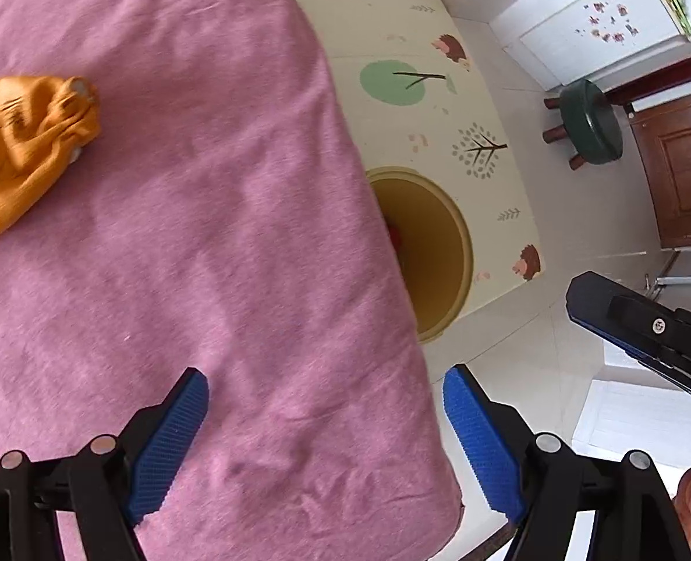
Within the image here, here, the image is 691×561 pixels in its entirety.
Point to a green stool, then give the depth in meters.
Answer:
[591, 122], 0.952 meters

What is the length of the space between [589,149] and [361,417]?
1313 mm

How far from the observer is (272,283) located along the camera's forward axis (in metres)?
0.225

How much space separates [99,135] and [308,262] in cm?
16.9

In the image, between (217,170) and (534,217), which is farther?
(534,217)

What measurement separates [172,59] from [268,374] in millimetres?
236

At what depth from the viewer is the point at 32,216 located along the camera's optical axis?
16.2cm

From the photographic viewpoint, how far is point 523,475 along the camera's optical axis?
67mm

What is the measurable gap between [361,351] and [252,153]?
15.5cm

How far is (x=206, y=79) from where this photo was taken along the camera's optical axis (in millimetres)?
215

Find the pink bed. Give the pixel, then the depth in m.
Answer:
(184, 215), 0.205 m

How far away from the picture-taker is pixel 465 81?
98.8 centimetres

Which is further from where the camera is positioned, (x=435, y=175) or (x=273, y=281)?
(x=435, y=175)

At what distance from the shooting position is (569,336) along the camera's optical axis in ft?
3.849

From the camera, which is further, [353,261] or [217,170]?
[353,261]

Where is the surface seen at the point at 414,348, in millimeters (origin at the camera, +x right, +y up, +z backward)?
(54, -53, -273)

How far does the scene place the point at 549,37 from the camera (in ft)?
3.070

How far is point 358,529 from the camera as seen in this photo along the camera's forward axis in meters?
0.226

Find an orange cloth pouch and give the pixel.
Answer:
[21,152]

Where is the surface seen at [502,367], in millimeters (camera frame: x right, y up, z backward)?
(492, -270, -1021)
